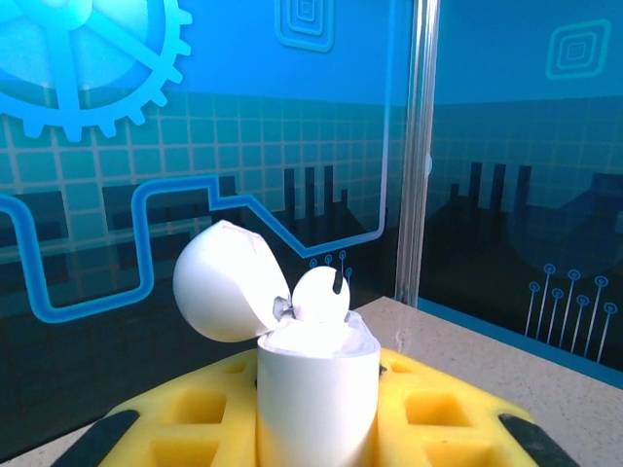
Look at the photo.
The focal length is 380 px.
Could you check which is nearer to the camera, the surface at <421, 243> or the white charging case @ <316, 384>?
=> The white charging case @ <316, 384>
Could you check which is nearer to the camera, the surface at <21, 83> or the white earbud @ <321, 295>?
=> The white earbud @ <321, 295>
Could you check which is nearer to the camera, the surface at <439, 162> or the surface at <122, 59>?
=> The surface at <122, 59>
